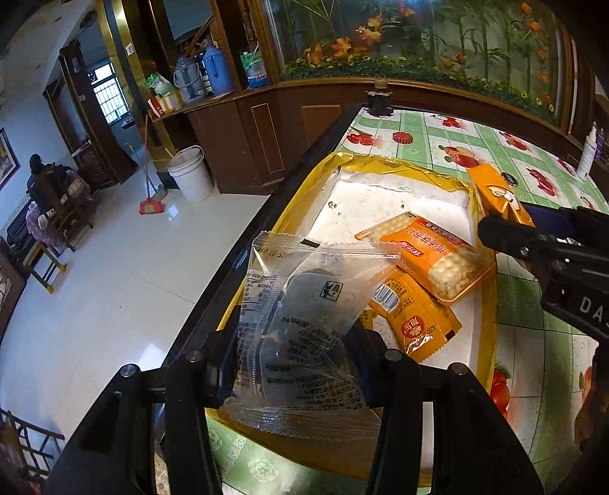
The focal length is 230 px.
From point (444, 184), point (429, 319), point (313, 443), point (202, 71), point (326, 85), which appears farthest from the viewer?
point (202, 71)

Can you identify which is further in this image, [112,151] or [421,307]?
[112,151]

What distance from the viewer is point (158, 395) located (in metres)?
0.060

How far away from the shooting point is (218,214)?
157.8cm

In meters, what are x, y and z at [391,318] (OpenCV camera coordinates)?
(0.074, 0.052, 0.160)

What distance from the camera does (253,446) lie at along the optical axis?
12.3 cm

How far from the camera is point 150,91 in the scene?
48.27 inches

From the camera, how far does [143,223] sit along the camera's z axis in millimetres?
1747

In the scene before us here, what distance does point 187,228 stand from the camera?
1.545 meters

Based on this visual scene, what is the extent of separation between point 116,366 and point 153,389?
1422 millimetres

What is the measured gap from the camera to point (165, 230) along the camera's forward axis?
159.9 centimetres

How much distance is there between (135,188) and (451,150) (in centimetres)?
304.2

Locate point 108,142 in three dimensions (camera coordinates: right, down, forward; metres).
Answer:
(-2.592, -1.512, 2.274)

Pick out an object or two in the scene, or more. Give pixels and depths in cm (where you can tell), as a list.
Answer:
- yellow-rimmed white tray (381, 190): 26.7 cm
- orange cracker pack (426, 259): 15.6 cm
- clear snack packet (305, 328)
- small orange sachet (415, 324): 14.6 cm

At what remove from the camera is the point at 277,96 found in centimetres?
114.7

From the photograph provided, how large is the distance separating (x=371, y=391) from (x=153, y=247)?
1.777 m

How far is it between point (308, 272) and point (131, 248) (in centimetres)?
195.3

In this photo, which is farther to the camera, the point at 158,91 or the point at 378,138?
the point at 158,91
